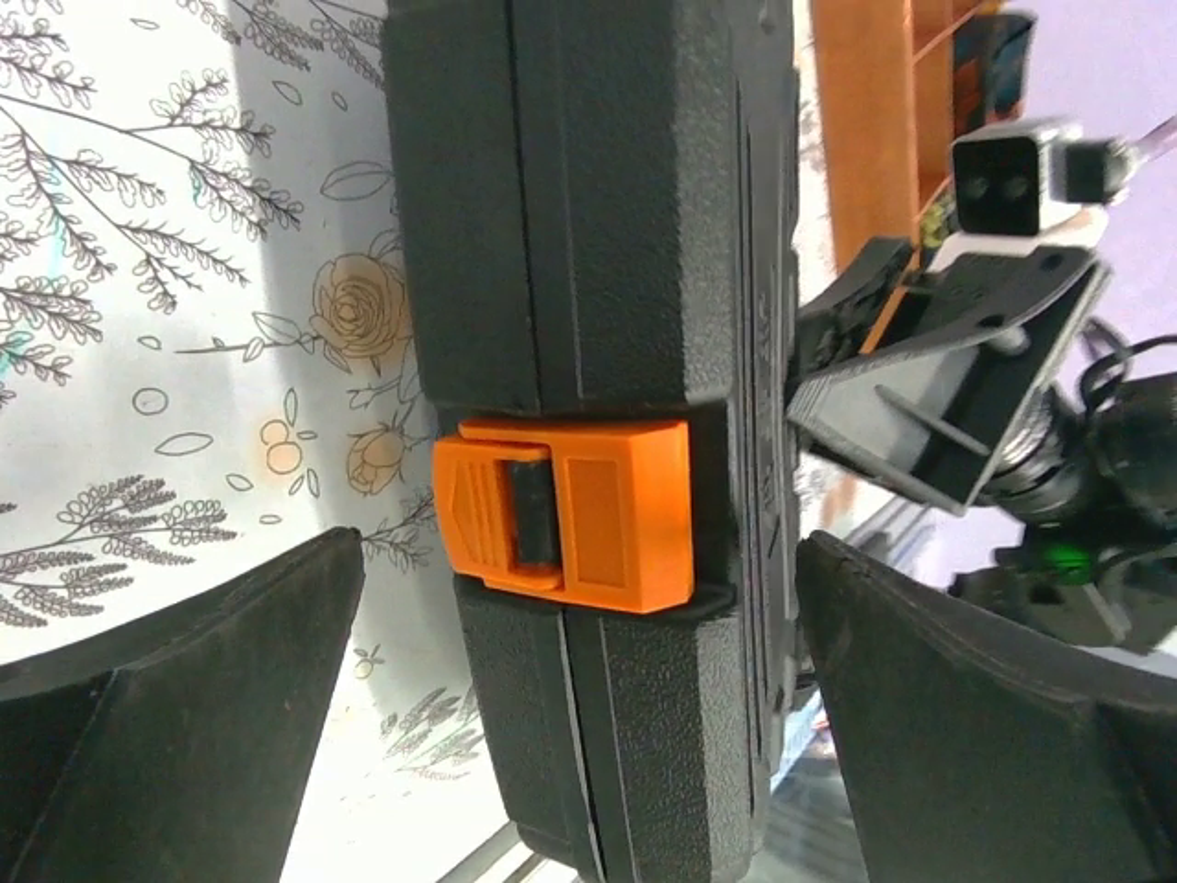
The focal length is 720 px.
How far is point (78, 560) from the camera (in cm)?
13.6
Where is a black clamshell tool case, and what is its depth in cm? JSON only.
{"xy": [594, 151], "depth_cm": 11.9}
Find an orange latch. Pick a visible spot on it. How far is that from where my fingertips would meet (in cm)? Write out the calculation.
Where the fingertips would meet: at (575, 540), depth ≈ 14.9 cm
Orange latch: at (622, 473), depth ≈ 13.0 cm
Ahead = object depth - fingertip depth = 13.0 - 14.9 = -1.9 cm
Right of the fingertips ≈ 0.9 cm
Down from the fingertips ≈ -1.4 cm
Straight-line distance = sqrt(ahead^2 + right^2 + down^2) = sqrt((-1.9)^2 + 0.9^2 + (-1.4)^2) = 2.5 cm
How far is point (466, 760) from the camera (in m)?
0.23
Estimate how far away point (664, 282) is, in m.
0.12
